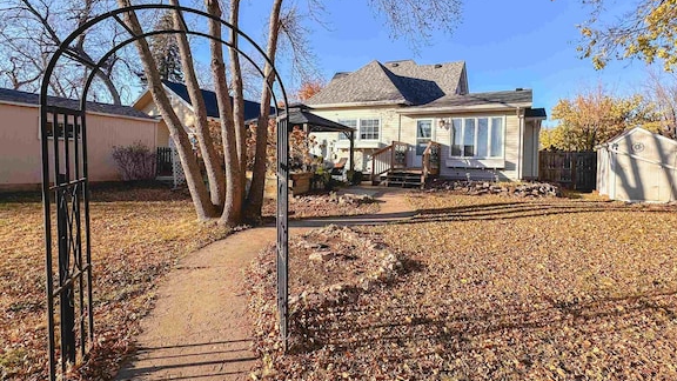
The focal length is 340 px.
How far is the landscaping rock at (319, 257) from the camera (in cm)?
507.8
